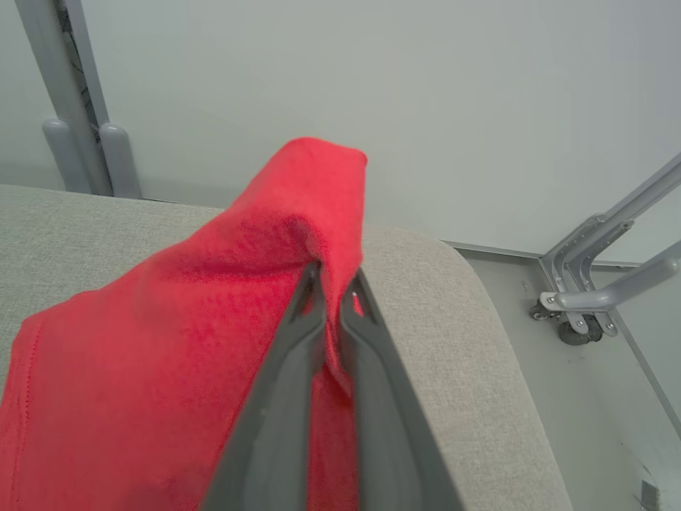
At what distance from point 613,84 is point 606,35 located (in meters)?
0.100

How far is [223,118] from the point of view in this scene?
53.3 centimetres

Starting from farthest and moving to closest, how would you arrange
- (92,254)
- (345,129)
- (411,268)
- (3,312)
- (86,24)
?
1. (345,129)
2. (86,24)
3. (411,268)
4. (92,254)
5. (3,312)

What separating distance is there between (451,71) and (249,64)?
0.293 meters

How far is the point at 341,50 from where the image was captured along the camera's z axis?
46.9cm

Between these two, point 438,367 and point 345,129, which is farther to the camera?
point 345,129

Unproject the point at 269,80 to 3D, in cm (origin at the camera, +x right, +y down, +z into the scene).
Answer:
(-10.2, -25.1, 49.2)

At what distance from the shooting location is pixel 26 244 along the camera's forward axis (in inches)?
9.80

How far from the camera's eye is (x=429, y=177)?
2.226 feet

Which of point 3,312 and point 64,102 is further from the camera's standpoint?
point 64,102

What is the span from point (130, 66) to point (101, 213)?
0.932ft

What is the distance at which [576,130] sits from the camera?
630 mm

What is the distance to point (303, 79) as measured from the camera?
49.7cm

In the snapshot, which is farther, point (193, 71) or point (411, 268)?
point (193, 71)

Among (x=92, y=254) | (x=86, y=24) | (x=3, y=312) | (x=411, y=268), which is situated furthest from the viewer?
(x=86, y=24)

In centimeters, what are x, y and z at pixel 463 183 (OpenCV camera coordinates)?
(24.9, -14.6, 70.3)

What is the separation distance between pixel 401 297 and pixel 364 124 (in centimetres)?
35.9

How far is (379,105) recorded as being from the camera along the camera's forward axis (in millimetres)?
543

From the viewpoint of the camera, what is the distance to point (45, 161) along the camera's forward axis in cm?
54.9

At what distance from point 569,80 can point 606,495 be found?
65.7cm

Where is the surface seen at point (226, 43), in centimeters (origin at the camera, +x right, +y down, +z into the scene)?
(-14.9, -27.8, 44.6)

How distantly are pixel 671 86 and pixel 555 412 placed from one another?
1.935ft

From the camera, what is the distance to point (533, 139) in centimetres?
63.7
